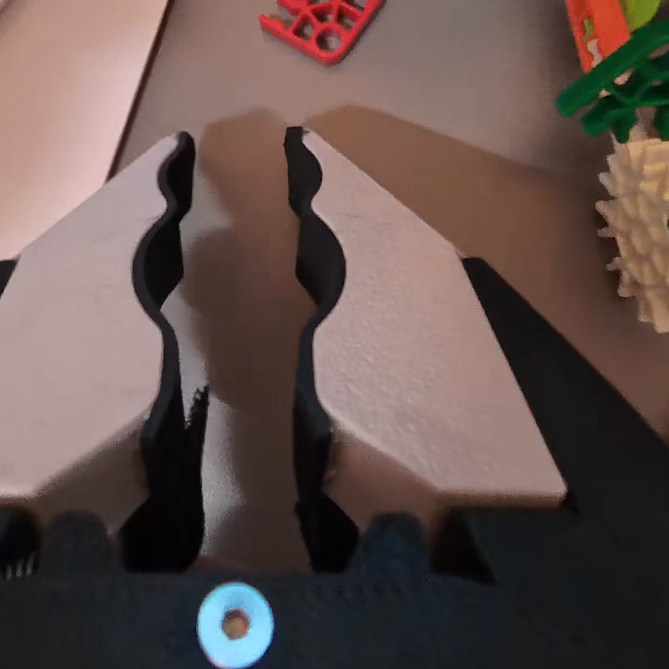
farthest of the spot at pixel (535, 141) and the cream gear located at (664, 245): The spot at pixel (535, 141).
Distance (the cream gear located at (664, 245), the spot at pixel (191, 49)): 0.116 m.
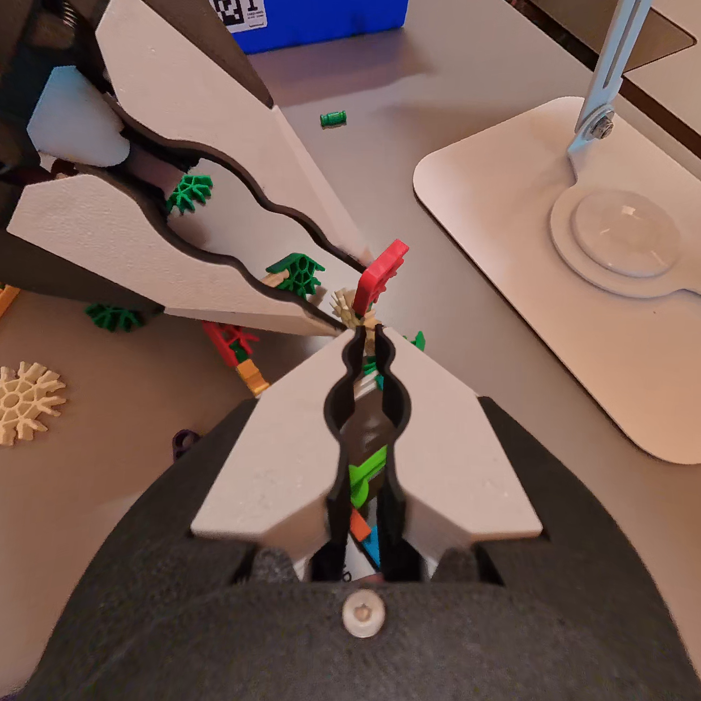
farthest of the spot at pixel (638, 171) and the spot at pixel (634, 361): The spot at pixel (638, 171).
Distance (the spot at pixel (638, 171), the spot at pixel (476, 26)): 0.186 m.
